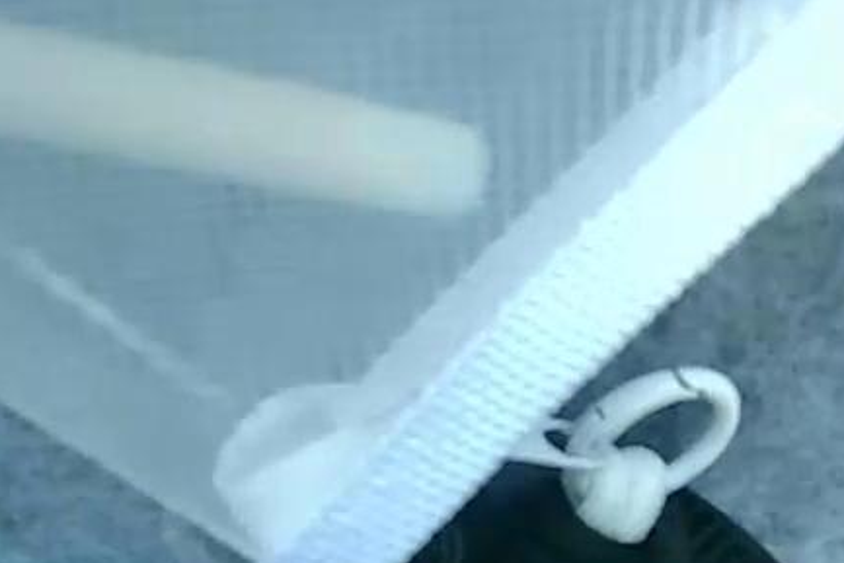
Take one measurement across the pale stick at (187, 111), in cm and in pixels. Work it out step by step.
Actual size ≈ 1.3 cm
Edges: (174, 167), (199, 61)
Size in pixels = √((199 − 174)² + (167 − 61)²) = 109 px
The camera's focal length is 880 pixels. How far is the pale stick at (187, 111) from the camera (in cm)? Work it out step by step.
Distance from the camera = focal length × actual size ÷ size in pixels = 880 × 1.3 ÷ 109 = 10.5 cm
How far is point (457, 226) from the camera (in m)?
0.108
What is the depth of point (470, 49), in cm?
10.0
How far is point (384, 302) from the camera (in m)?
0.112
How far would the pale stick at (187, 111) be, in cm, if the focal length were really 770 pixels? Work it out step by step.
Distance from the camera = focal length × actual size ÷ size in pixels = 770 × 1.3 ÷ 109 = 9.2 cm
